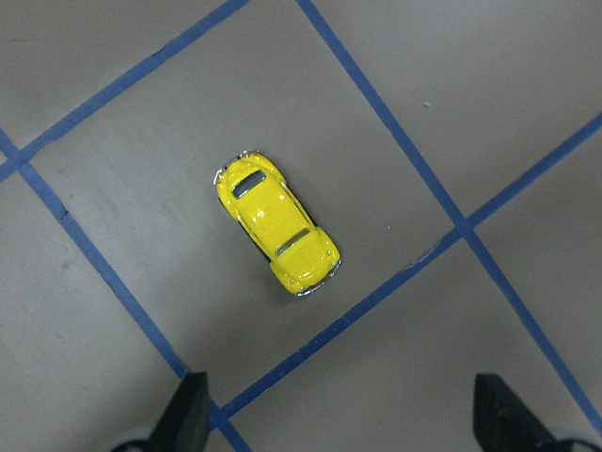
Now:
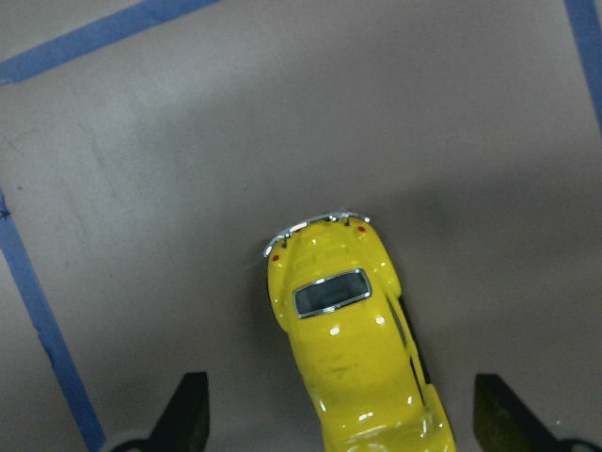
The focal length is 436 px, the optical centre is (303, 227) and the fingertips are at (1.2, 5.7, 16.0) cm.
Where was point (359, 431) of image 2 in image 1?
[282, 241]
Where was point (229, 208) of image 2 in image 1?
[187, 171]
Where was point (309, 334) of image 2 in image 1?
[244, 203]
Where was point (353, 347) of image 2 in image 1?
[265, 201]
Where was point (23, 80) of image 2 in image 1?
[59, 137]
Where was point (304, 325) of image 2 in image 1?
[240, 200]
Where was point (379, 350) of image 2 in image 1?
[277, 199]
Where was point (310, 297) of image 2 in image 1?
[239, 189]
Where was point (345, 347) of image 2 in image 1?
[261, 202]
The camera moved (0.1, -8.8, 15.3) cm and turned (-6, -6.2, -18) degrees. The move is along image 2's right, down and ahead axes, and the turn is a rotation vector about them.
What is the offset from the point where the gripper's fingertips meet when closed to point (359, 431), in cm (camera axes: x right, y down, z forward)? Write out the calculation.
Match in image 1: (282, 241)
Lens distortion: small
Without the rotation = (282, 241) rotated by (6, 6.2, 18) degrees = (332, 196)
Shift in y = 196 − 431 = -235 px
Pixels from centre = 196 − 227 = -31 px
Depth = (focal length × move down − pixels from centre × move ahead) / shift = (436 × (-8.8) − (-31) × 15.3) / (-235) = (-3836.8 − (-474.3)) / (-235) = -3362.5 / (-235) = 14.3 cm
Right of the camera = (x − centre x) × depth / focal length = (359 − 303) × 14.3 / 436 = 1.8 cm
Down from the camera = (y − centre y) × depth / focal length = (431 − 227) × 14.3 / 436 = 6.7 cm
Offset = (right, down, depth) − fingertips = (1.8, 6.7, 14.3) − (1.2, 5.7, 16.0) = (0.6, 1.0, -1.7) cm
Would the fingertips close on that exact spot? yes
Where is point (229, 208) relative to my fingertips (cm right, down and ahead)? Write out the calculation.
Match in image 1: (187, 171)
Lens distortion: small
Without the rotation = (187, 171) rotated by (6, 6.2, 18) degrees = (263, 100)
Shift in y = 100 − 208 = -108 px
Pixels from centre = 100 − 227 = -127 px
Depth = (focal length × move down − pixels from centre × move ahead) / shift = (436 × (-8.8) − (-127) × 15.3) / (-108) = (-3836.8 − (-1943.1)) / (-108) = -1893.7 / (-108) = 17.5 cm
Right of the camera = (x − centre x) × depth / focal length = (229 − 303) × 17.5 / 436 = -3.0 cm
Down from the camera = (y − centre y) × depth / focal length = (208 − 227) × 17.5 / 436 = -0.8 cm
Offset = (right, down, depth) − fingertips = (-3.0, -0.8, 17.5) − (1.2, 5.7, 16.0) = (-4.2, -6.5, 1.5) cm
Would the fingertips close on that exact spot? no
